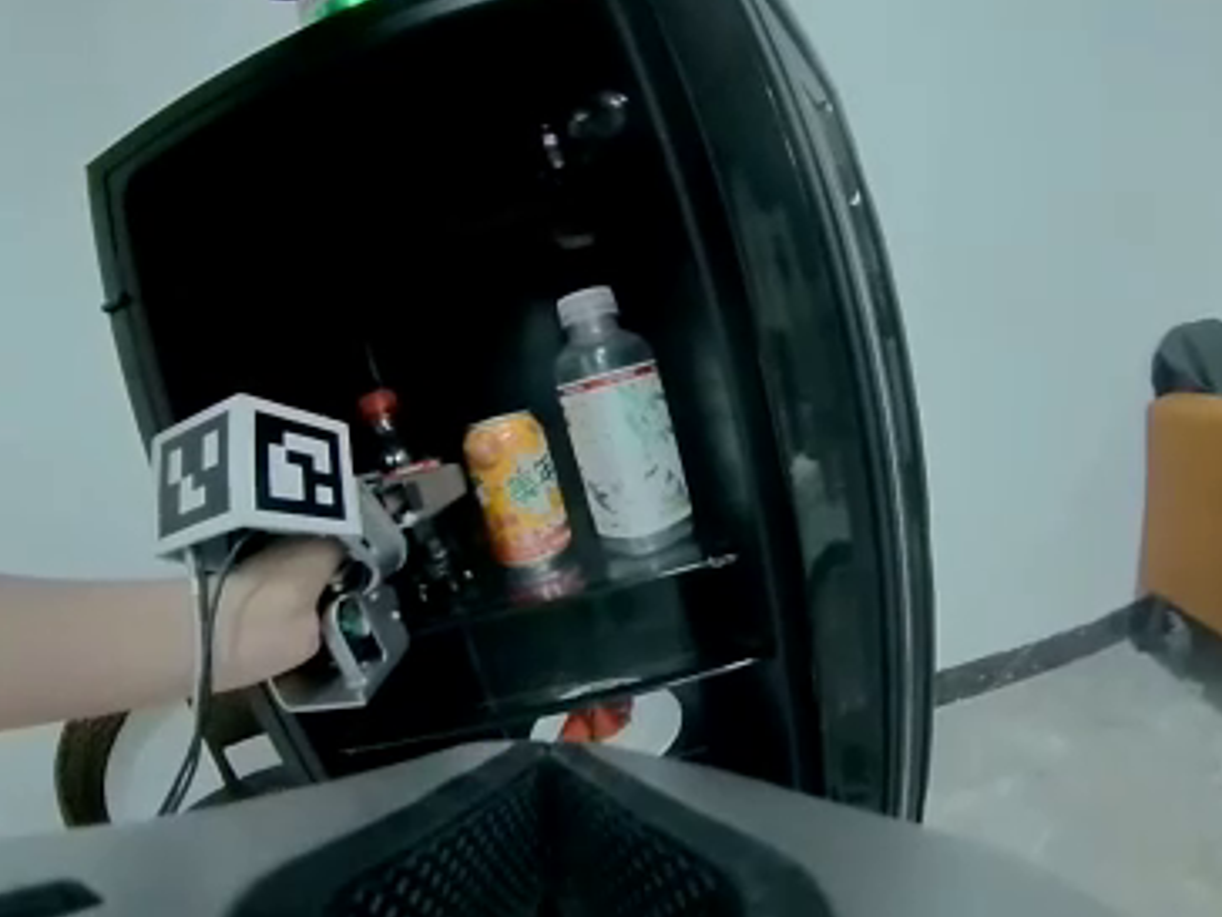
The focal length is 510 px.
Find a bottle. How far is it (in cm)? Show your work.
Position in the image: (612, 398)
Endpoints: (568, 433), (666, 409)
Size in the image = sqrt((666 - 568)^2 + (433 - 409)^2) = 101 px
Physical size ≈ 6.6 cm
Depth = focal length * physical size / size in the image = 510 * 6.6 / 101 = 33.3 cm
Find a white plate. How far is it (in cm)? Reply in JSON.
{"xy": [656, 713], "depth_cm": 46.5}
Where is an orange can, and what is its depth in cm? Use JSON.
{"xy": [508, 451], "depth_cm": 35.5}
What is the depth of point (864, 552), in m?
0.205
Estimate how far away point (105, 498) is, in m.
0.702
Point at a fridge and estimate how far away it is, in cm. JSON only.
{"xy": [673, 146], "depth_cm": 21.2}
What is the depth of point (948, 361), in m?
0.661
